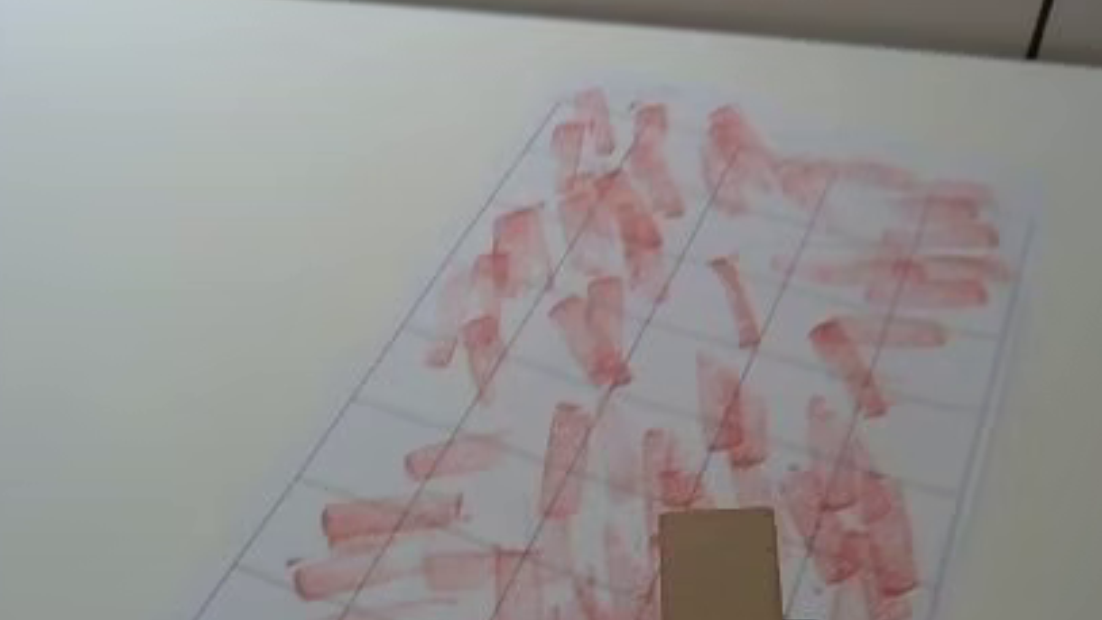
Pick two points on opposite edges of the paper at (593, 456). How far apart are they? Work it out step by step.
Real size ≈ 19.2 cm
Edges: (351, 397), (955, 545)
Apparent size = √((955 − 351)² + (545 − 397)²) = 622 px
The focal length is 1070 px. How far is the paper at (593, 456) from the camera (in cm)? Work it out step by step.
Distance = focal length × real size / apparent size = 1070 × 19.2 / 622 = 33.0 cm
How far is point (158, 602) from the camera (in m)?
0.30
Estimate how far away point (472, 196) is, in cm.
39.5
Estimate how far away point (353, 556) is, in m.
0.31
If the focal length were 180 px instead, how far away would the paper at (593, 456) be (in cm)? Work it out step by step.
Distance = focal length × real size / apparent size = 180 × 19.2 / 622 = 5.6 cm
